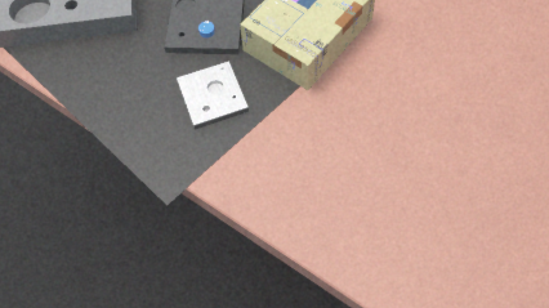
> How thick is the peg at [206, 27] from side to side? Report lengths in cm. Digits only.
2
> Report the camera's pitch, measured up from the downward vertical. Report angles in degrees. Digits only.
28
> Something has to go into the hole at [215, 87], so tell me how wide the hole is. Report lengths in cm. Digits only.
2
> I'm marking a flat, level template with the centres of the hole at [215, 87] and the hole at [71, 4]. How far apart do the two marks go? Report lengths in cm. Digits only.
22
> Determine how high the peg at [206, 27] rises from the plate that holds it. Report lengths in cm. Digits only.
1
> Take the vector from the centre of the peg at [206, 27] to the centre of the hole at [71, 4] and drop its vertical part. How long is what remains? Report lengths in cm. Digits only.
18
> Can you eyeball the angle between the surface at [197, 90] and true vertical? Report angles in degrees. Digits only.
90
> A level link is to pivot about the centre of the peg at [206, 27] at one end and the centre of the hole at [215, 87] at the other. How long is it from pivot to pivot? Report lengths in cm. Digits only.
9
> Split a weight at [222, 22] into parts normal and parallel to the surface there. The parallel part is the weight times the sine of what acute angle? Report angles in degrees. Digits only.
0
